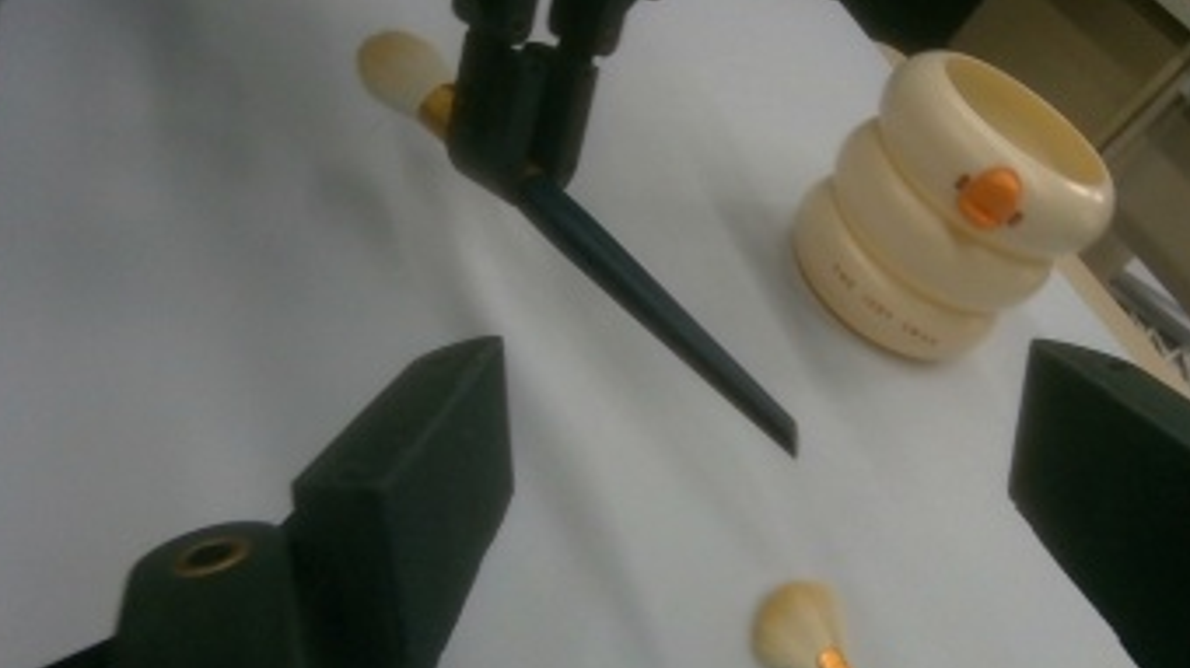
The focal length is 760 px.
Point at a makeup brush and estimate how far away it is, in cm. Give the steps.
Location: (400, 64)
Edges: (393, 105), (430, 46)
Apparent size = sqrt((430 - 393)^2 + (105 - 46)^2) = 70 px
Real size: about 2.2 cm
Distance = focal length * real size / apparent size = 760 * 2.2 / 70 = 23.9 cm
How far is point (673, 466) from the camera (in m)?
0.234
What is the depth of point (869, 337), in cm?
31.6
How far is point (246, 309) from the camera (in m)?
0.202
